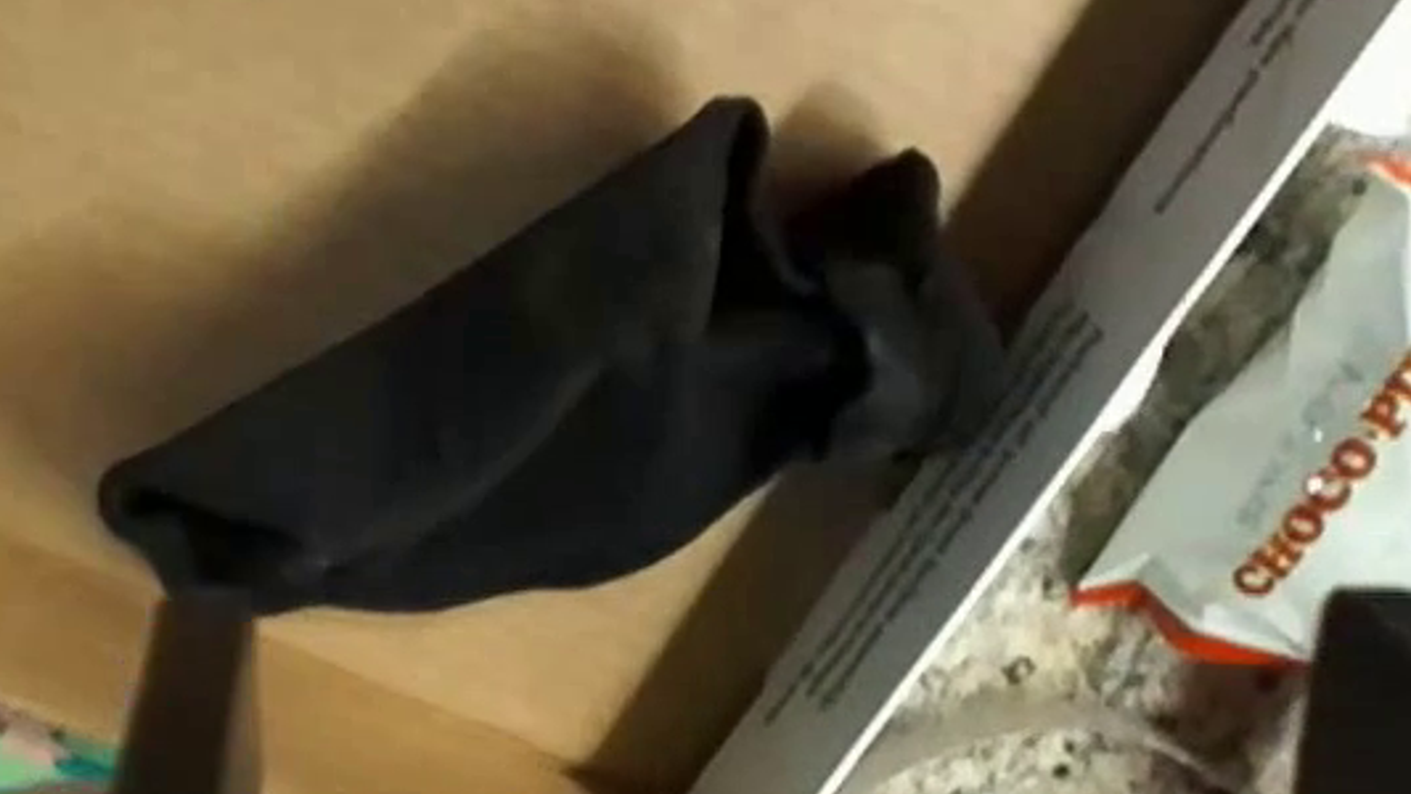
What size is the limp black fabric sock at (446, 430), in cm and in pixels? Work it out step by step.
True span ≈ 14.7 cm
Opposite edges: (144, 555), (936, 228)
Span in the image = √((936 - 144)² + (555 - 228)²) = 857 px
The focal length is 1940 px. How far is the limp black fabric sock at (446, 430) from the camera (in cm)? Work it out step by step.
Distance from the camera = focal length · true span / span in the image = 1940 · 14.7 / 857 = 33.3 cm
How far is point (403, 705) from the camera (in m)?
0.382
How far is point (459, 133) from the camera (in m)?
0.340
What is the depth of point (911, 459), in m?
0.371
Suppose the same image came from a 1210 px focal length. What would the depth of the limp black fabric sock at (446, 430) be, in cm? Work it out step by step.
Distance from the camera = focal length · true span / span in the image = 1210 · 14.7 / 857 = 20.8 cm
